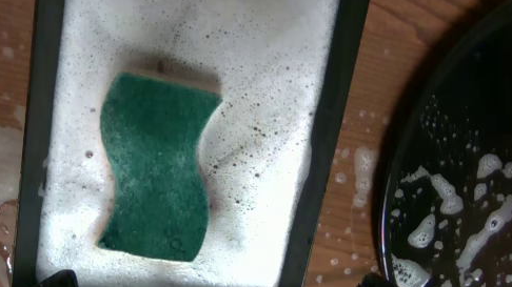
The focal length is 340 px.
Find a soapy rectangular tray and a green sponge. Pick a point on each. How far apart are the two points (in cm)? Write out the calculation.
Soapy rectangular tray: at (270, 159), depth ≈ 24.8 cm
Green sponge: at (157, 164), depth ≈ 21.9 cm
Offset across the image ≈ 7.6 cm
Depth offset = 24.8 − 21.9 = 2.9 cm
Straight-line distance = √(offset across the image² + depth offset²) = √(7.6² + 2.9²) = 8.1 cm
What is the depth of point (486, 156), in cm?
28.4
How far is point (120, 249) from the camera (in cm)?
22.8
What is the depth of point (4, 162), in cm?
22.9
